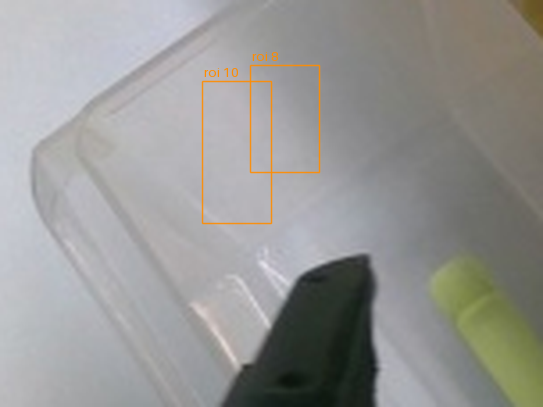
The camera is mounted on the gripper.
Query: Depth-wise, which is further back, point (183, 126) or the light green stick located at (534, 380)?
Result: The light green stick located at (534, 380).
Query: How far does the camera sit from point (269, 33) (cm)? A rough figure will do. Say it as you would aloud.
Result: Fourteen centimetres.
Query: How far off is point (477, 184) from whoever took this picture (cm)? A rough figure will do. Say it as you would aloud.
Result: Twenty-two centimetres.
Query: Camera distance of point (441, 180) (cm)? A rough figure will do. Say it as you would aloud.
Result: Twenty-two centimetres.
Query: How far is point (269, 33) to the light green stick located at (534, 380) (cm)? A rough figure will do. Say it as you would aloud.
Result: Nine centimetres.
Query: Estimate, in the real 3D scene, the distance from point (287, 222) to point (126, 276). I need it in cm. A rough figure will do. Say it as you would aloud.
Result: Five centimetres.
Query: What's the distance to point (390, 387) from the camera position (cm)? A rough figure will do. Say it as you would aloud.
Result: Twenty centimetres.
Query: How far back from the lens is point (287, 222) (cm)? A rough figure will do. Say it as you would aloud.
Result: Twenty-three centimetres.
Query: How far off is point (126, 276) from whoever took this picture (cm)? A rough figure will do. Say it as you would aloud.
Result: Twenty-three centimetres.
